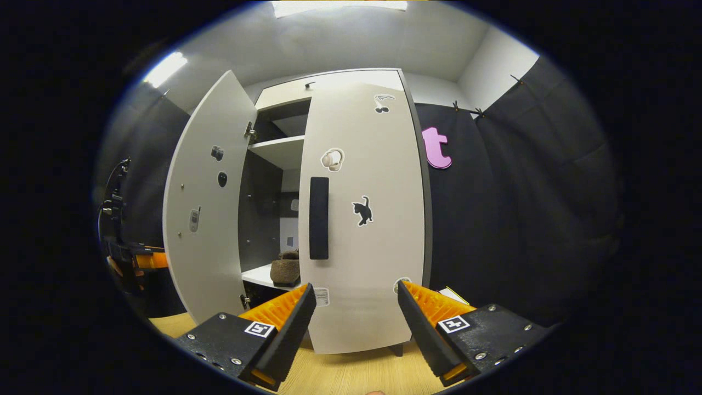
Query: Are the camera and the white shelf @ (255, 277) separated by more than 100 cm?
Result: No
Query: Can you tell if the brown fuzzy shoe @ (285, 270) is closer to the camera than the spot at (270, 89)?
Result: Yes
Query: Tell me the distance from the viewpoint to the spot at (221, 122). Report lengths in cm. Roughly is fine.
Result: 34 cm
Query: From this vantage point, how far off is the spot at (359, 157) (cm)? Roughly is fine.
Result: 40 cm
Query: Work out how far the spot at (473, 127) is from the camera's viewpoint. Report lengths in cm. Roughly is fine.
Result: 89 cm
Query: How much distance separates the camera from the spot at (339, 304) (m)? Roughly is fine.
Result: 0.35 m
